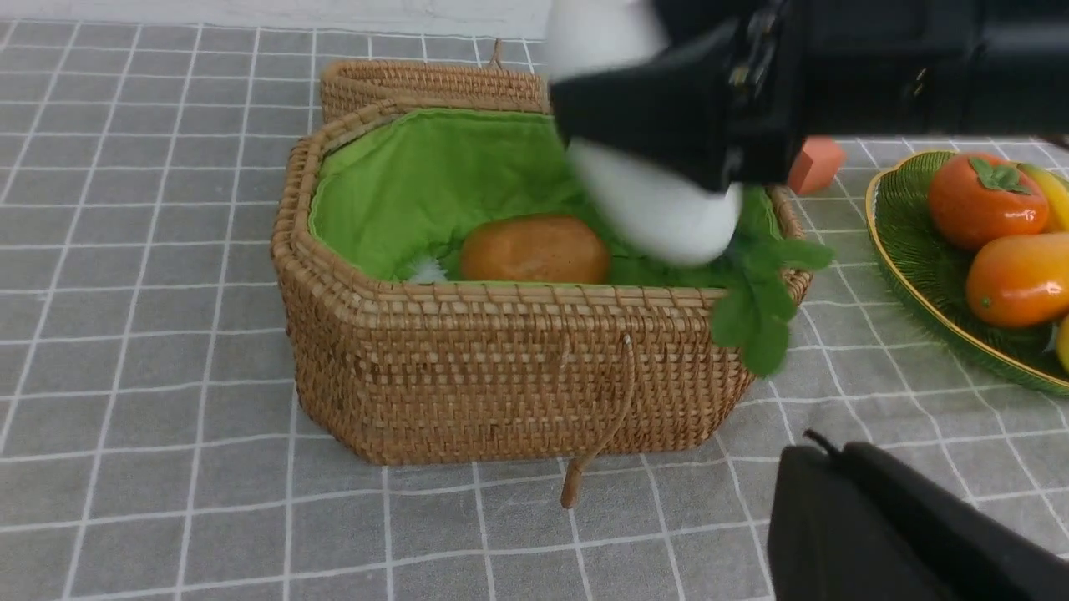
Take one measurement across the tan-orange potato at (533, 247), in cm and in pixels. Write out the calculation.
Physical size ≈ 8.6 cm
Opposite edges: (464, 245), (606, 250)
Size in pixels = √((606 - 464)² + (250 - 245)²) = 142 px
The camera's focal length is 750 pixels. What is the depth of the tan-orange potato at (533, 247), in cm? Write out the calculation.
Depth = focal length × physical size / size in pixels = 750 × 8.6 / 142 = 45.4 cm
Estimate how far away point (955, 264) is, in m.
0.596
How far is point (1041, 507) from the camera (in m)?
0.459
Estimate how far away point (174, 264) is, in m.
0.491
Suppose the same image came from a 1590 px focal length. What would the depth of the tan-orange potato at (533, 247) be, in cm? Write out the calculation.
Depth = focal length × physical size / size in pixels = 1590 × 8.6 / 142 = 96.3 cm
